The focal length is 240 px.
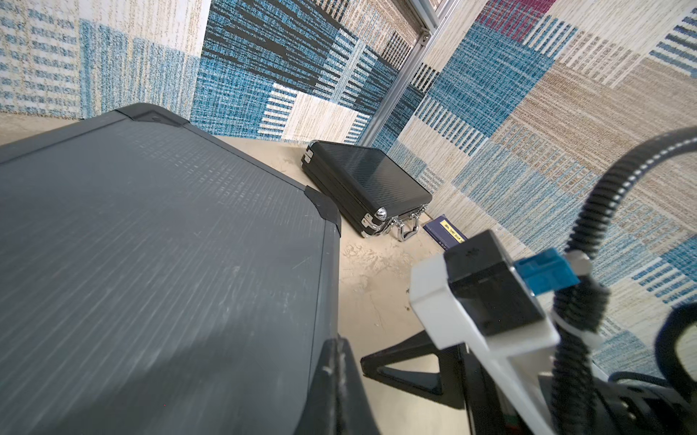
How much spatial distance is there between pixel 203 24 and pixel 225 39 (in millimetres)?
35

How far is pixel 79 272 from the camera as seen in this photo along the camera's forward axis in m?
0.123

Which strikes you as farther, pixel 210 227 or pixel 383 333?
pixel 383 333

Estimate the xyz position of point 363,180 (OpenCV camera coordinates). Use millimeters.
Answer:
(50, -55, 461)

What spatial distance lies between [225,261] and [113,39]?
324 mm

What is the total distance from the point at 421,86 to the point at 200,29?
0.599 metres

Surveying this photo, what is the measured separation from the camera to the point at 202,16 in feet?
1.107

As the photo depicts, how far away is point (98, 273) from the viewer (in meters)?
0.130

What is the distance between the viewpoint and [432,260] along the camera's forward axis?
127 millimetres

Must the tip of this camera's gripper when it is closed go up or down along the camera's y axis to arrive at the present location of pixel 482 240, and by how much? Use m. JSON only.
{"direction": "up", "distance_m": 0.038}

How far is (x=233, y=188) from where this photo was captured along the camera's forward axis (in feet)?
0.783

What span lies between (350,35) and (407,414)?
606 millimetres

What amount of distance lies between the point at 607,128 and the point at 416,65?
0.461m

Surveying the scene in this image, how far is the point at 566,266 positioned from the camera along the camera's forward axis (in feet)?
0.301

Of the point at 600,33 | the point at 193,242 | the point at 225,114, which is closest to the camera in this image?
the point at 193,242

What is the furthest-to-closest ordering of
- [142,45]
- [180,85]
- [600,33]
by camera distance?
[600,33]
[180,85]
[142,45]

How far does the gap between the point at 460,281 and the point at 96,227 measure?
200mm

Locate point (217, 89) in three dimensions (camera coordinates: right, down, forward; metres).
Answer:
(-0.203, -0.195, 0.416)

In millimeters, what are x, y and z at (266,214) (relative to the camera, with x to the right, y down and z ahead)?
(-68, 2, 235)

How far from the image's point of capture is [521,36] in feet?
1.898

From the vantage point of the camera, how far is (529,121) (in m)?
0.591

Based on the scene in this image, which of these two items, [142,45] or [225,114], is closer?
[142,45]

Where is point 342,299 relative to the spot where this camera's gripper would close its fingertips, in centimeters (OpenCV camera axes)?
(0.6, 4.5, 18.7)

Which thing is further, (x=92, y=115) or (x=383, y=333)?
(x=92, y=115)

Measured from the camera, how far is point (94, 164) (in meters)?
0.176

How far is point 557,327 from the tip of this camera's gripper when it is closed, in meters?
0.091

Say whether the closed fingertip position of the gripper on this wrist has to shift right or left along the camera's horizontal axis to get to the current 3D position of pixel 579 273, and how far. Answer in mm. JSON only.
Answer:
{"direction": "right", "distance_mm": 91}
